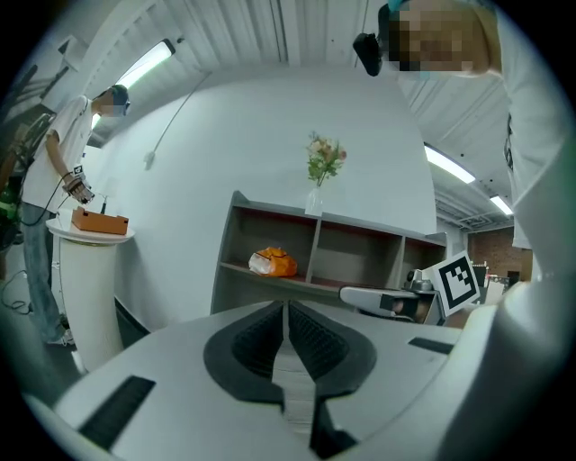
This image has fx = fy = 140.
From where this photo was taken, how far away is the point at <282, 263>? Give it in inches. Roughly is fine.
17 in or so.
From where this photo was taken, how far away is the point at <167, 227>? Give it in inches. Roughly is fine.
26 in or so.
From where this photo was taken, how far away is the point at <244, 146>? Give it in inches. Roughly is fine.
26 in or so.
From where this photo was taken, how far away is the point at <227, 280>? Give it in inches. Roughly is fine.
20 in or so.
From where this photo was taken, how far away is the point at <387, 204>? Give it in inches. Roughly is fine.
21 in or so.
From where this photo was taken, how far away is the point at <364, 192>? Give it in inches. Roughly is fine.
22 in or so.
